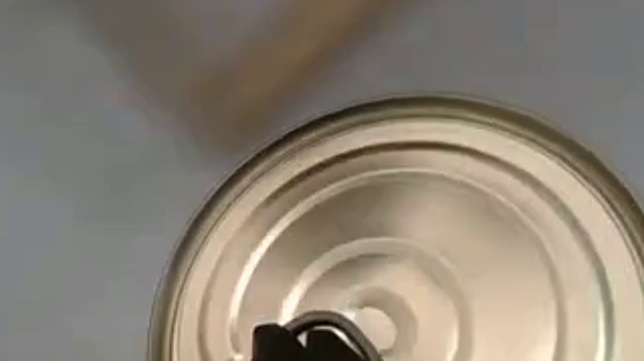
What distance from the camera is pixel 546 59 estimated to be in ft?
0.451

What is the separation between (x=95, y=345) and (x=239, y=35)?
0.268 feet

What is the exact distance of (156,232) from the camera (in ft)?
0.470

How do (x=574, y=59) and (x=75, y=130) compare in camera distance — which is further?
(x=75, y=130)

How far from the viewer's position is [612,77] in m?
0.132

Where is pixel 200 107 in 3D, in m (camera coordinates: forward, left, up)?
(0.155, 0.029, 0.017)

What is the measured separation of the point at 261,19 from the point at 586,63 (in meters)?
0.073

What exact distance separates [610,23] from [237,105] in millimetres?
78

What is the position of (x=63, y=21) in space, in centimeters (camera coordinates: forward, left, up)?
(18.2, 7.4, 4.5)

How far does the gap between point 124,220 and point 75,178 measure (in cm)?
2.0

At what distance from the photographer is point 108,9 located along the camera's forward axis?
0.179m

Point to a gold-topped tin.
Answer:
[420,295]

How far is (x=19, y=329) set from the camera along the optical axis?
0.141 m

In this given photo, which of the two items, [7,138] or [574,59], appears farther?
[7,138]

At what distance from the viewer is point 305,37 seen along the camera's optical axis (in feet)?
0.513

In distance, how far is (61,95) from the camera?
0.170 meters

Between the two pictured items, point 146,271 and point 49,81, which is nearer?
point 146,271

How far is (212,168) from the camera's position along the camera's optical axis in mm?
147
